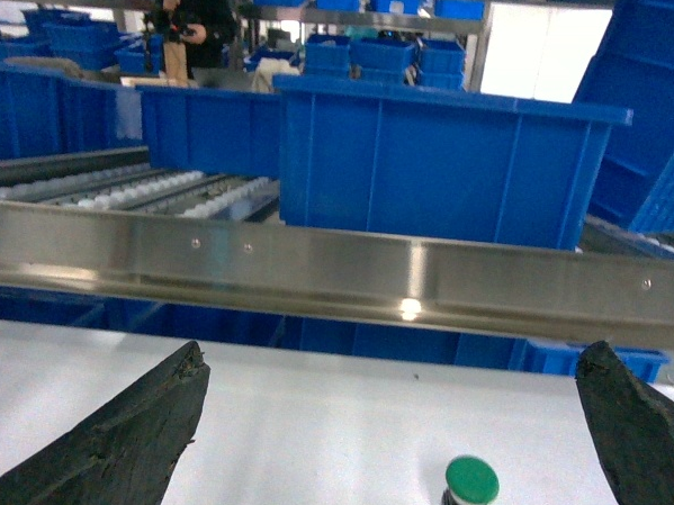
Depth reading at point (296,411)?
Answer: ~468 mm
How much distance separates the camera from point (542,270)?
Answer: ~453 mm
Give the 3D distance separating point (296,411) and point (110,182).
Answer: ~633 mm
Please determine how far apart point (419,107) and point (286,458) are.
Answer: ~354 mm
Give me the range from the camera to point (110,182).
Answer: ~869 mm
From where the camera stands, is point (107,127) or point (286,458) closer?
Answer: point (286,458)
